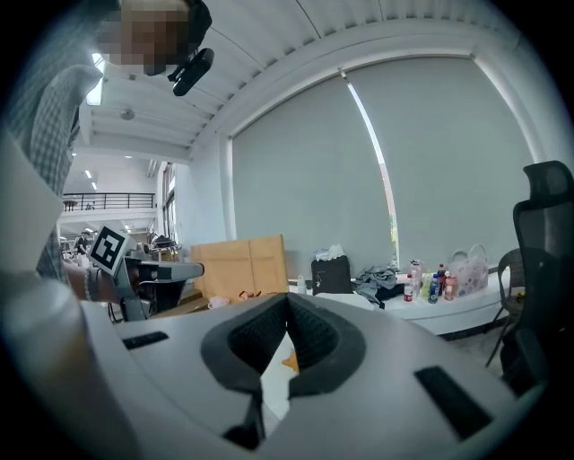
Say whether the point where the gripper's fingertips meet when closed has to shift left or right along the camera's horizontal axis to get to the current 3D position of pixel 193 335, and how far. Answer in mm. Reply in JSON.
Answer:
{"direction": "left", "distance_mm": 34}

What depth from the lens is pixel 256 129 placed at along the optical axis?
1504 millimetres

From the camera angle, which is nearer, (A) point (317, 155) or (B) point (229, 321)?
(B) point (229, 321)

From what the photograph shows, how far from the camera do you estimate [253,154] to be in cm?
154.9

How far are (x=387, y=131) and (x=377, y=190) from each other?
0.509m

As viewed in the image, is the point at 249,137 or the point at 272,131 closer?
the point at 272,131

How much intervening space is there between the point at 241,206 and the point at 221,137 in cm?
112.6

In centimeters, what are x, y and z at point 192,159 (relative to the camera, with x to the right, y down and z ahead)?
(-181.2, -132.0, 215.7)

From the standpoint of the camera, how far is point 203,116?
148.7 cm

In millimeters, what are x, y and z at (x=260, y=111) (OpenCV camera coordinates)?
(-318, -1442, 1373)

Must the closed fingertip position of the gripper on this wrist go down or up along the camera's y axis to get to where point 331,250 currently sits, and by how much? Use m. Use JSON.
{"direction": "down", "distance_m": 0.135}

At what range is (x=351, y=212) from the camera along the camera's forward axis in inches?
42.14

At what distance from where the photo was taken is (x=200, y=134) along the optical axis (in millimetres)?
1798

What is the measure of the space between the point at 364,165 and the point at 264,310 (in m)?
1.241

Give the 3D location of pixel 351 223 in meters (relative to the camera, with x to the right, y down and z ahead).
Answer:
(0.548, -0.037, 1.078)

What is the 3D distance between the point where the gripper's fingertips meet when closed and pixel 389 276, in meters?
1.103

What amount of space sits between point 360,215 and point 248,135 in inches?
66.13

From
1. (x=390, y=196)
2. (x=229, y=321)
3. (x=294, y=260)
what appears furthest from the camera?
(x=294, y=260)

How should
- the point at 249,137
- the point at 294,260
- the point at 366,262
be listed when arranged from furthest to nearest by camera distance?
the point at 249,137
the point at 294,260
the point at 366,262

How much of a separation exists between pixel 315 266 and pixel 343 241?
32.7 centimetres

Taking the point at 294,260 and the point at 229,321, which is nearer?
the point at 229,321

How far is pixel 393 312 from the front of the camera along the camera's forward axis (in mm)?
665

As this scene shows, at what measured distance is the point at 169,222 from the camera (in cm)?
434.2

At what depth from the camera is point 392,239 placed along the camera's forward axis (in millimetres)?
921

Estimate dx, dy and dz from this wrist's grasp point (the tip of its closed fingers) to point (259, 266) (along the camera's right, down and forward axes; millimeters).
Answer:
(-250, 323, 1170)

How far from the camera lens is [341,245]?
1.133 meters

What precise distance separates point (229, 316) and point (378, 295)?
1.137 metres
